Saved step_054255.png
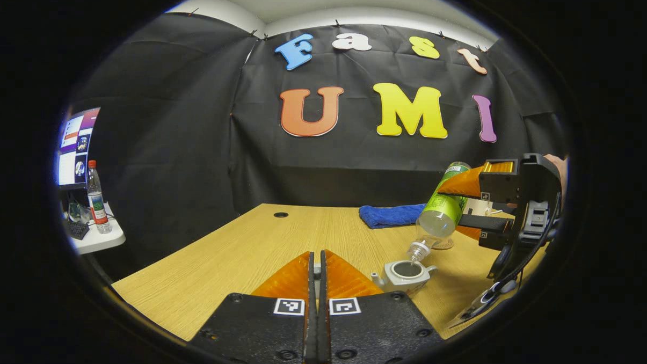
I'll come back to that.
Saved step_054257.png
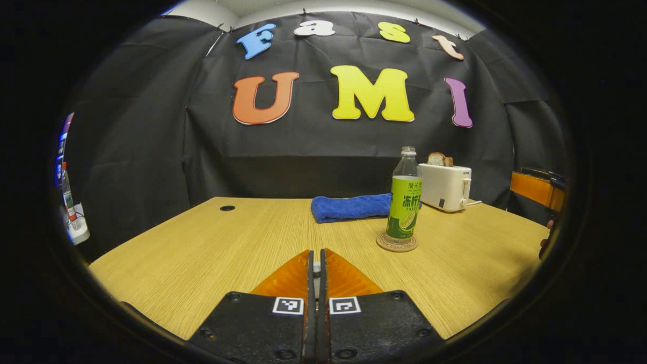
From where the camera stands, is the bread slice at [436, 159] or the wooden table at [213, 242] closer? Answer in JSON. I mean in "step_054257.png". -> {"answer": "wooden table"}
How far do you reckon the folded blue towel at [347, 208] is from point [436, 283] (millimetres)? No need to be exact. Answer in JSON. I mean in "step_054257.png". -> {"answer_mm": 338}
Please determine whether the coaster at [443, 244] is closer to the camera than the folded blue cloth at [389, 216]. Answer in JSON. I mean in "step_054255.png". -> {"answer": true}
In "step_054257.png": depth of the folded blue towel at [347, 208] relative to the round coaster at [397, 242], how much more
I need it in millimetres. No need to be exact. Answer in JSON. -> {"answer_mm": 188}
